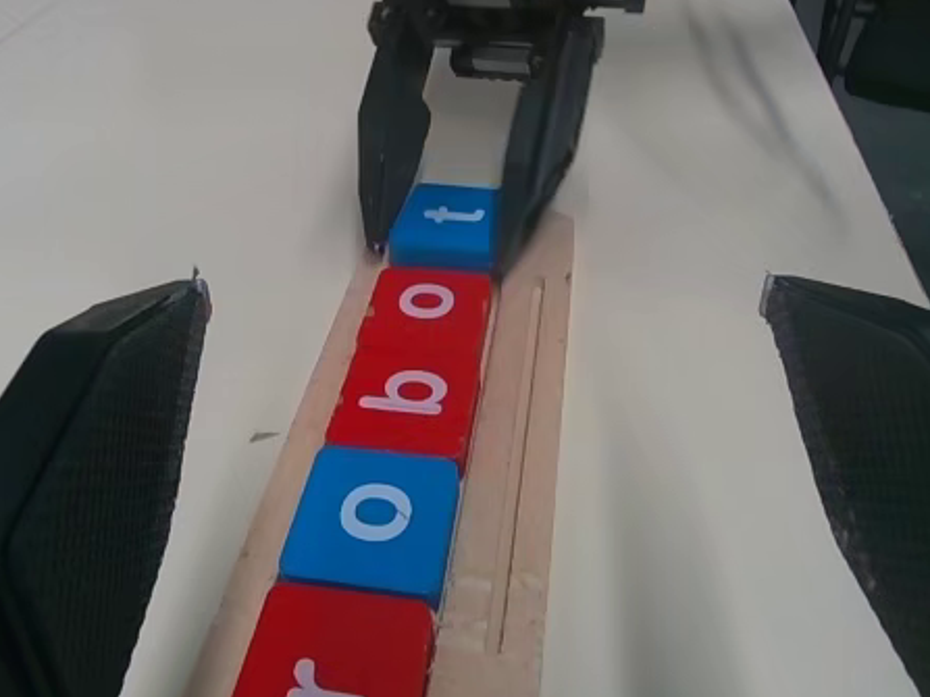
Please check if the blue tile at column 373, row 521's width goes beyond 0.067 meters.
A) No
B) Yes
A
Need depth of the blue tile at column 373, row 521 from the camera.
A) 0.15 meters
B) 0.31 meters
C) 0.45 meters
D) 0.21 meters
A
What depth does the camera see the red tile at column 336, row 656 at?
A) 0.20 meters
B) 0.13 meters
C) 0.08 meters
B
